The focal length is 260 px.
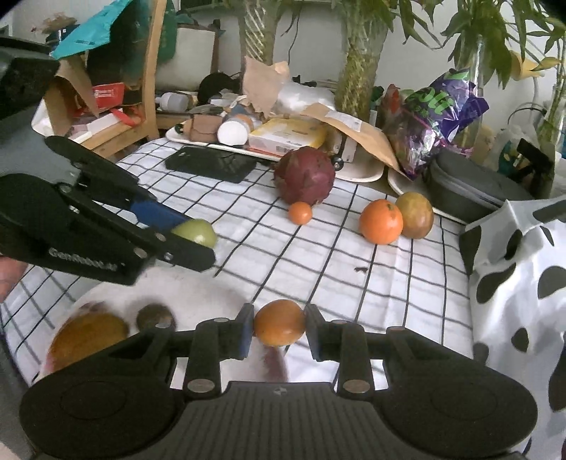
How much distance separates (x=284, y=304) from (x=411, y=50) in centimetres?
100.7

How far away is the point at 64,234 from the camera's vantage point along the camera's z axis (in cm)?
8.1

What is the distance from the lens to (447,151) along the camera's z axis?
351 millimetres

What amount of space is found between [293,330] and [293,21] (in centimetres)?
110.7

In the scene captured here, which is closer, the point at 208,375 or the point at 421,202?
the point at 208,375

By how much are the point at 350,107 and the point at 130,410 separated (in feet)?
1.744

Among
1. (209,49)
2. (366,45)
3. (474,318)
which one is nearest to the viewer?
(474,318)

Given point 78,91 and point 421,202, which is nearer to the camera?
point 421,202

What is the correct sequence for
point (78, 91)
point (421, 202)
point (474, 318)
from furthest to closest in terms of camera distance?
point (78, 91), point (421, 202), point (474, 318)

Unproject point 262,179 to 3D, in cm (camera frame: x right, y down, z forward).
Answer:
(-2.7, -9.9, 38.5)

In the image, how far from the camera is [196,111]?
490 millimetres

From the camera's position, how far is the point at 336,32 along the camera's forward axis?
0.737 m

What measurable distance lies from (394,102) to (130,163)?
2.309 ft

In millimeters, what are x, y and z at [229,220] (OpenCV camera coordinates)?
(-62, -32, 316)

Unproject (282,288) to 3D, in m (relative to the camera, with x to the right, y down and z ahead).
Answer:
(0.002, 0.040, 0.251)

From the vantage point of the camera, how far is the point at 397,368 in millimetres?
65

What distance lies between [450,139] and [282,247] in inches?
13.26

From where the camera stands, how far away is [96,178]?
13.9 centimetres

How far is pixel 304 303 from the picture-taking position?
9.43 inches

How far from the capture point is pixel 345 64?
409mm

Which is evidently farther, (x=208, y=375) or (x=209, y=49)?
(x=209, y=49)

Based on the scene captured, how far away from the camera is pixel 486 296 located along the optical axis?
0.213m

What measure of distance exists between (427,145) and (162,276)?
40.9cm
